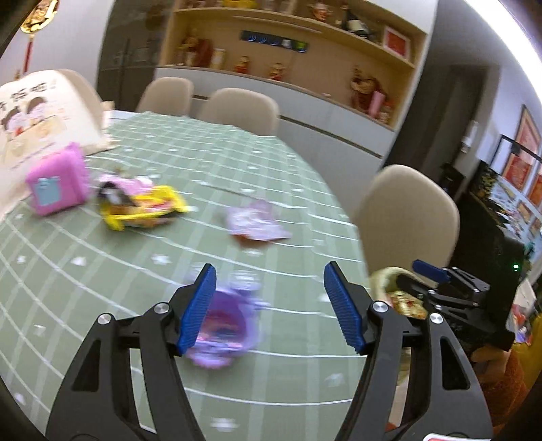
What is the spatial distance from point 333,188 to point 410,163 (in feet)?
6.289

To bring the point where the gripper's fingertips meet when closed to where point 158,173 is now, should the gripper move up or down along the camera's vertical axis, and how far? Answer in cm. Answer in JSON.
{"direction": "up", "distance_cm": 11.2}

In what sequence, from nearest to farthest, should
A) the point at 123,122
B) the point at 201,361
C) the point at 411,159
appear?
1. the point at 201,361
2. the point at 123,122
3. the point at 411,159

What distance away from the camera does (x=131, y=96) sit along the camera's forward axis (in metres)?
1.207

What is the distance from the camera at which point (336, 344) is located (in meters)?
0.179

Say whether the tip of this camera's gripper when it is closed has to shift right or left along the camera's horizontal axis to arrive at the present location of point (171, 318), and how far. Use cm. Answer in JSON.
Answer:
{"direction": "left", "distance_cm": 3.8}

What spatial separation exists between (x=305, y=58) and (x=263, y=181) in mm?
1269

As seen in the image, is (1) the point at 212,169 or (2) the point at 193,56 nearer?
(1) the point at 212,169

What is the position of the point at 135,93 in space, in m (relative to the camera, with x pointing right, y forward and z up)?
(-1.074, 1.193, 0.982)

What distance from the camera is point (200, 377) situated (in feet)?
0.411

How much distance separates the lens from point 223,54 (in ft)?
3.827

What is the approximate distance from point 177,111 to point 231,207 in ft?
3.296

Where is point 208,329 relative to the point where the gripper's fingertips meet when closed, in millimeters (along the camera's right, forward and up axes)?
(-47, 9, -53)

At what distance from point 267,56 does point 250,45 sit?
166 mm

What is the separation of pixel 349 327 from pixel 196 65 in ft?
5.705

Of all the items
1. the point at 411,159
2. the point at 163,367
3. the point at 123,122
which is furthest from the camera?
the point at 411,159

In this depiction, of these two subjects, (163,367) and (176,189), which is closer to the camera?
(163,367)

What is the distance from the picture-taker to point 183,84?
3.151ft

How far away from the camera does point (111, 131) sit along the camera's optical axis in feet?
1.411

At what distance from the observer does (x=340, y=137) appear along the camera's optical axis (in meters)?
1.147

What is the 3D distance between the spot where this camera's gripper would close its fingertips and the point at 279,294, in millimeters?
100

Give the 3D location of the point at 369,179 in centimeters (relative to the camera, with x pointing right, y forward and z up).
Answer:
(65.7, 124.0, 24.3)

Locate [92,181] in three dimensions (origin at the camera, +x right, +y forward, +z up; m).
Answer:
(-0.301, 0.255, 0.058)

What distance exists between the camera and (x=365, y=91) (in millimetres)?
1130

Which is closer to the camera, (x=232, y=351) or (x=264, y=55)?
(x=232, y=351)

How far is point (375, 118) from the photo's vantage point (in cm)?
103.7

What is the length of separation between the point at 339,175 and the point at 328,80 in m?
0.688
